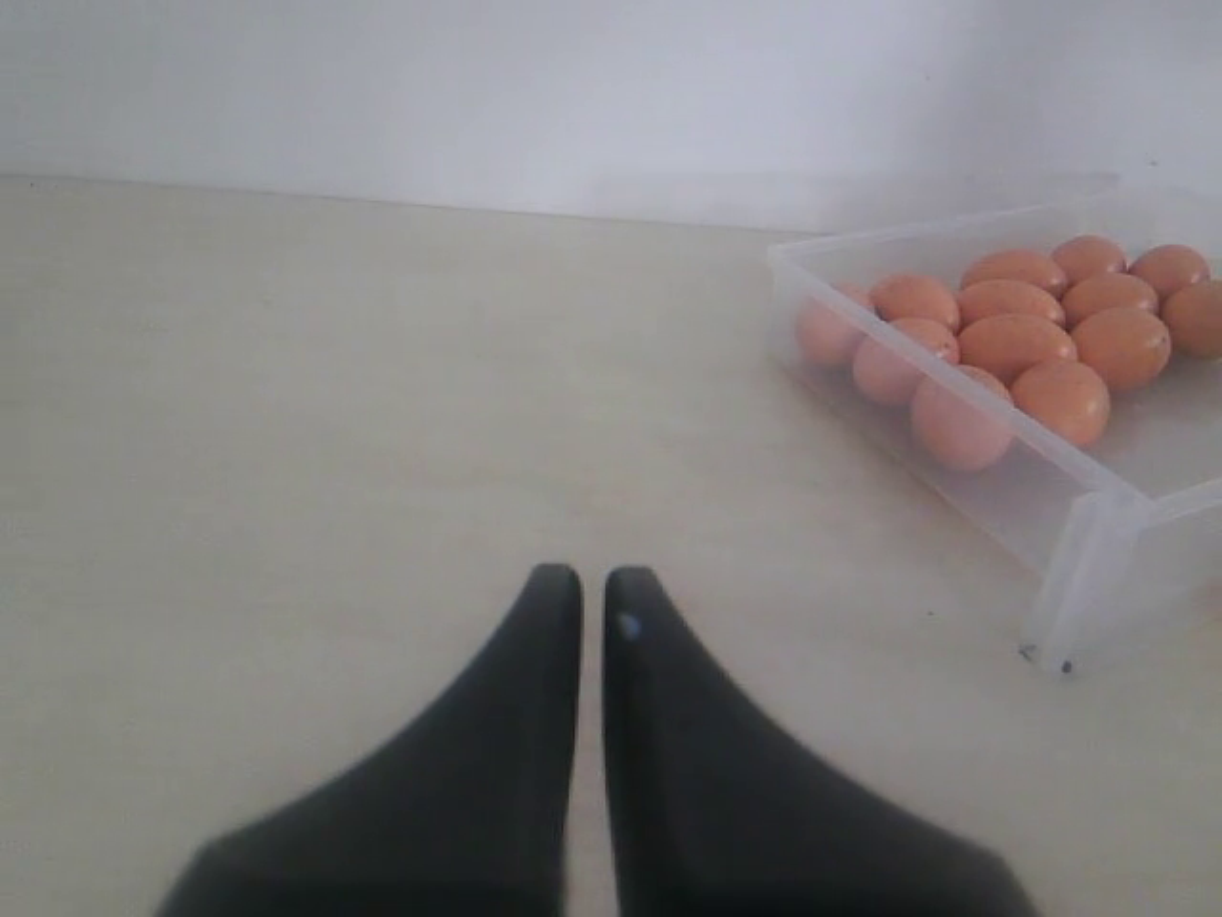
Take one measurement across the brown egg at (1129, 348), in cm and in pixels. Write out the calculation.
Actual size ≈ 3.9 cm
Edge pixels: (1097, 316), (1156, 375)
Size in the image = √((1156 − 1097)² + (375 − 316)²) = 83 px
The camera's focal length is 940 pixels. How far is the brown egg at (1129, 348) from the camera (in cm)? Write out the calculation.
Distance from the camera = focal length × actual size / size in the image = 940 × 3.9 / 83 = 44.2 cm
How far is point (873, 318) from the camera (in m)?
0.406
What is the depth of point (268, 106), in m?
0.645
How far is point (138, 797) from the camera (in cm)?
29.2
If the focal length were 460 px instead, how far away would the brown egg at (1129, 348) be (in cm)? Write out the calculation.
Distance from the camera = focal length × actual size / size in the image = 460 × 3.9 / 83 = 21.6 cm
